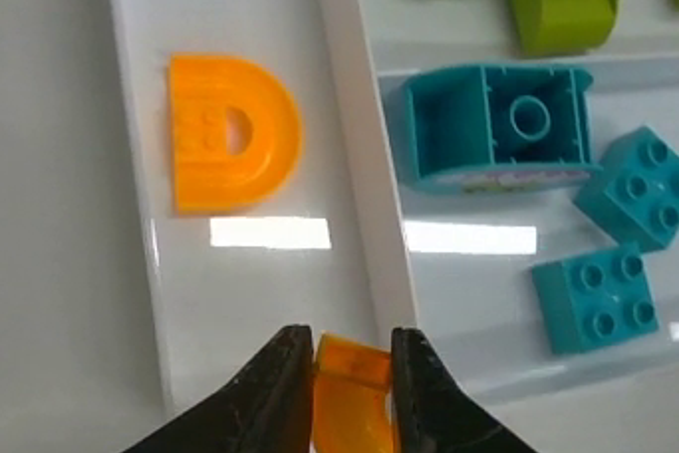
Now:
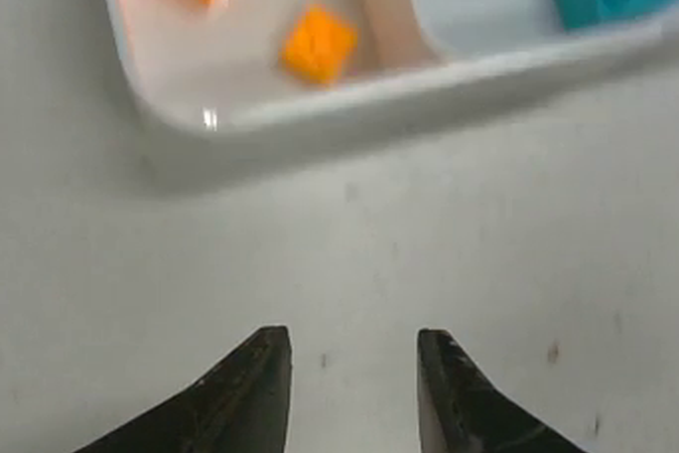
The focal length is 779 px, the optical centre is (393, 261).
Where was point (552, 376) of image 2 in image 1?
out of view
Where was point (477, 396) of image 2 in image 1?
on the gripper
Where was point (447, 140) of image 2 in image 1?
hidden
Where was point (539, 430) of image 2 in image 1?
on the gripper
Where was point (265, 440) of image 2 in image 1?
on the gripper
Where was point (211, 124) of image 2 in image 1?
out of view
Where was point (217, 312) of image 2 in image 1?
out of view
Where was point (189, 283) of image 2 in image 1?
out of view
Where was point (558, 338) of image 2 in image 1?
out of view
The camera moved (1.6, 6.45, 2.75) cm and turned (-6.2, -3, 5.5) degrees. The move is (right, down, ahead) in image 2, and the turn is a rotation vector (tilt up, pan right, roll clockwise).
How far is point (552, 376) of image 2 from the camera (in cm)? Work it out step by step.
Same point in image 1: out of view, so can't triangulate
Estimated depth ≈ 23.6 cm
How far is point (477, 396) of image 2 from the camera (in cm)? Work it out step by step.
Same point in image 1: it moves with the camera, so can't triangulate
Estimated depth ≈ 10.6 cm
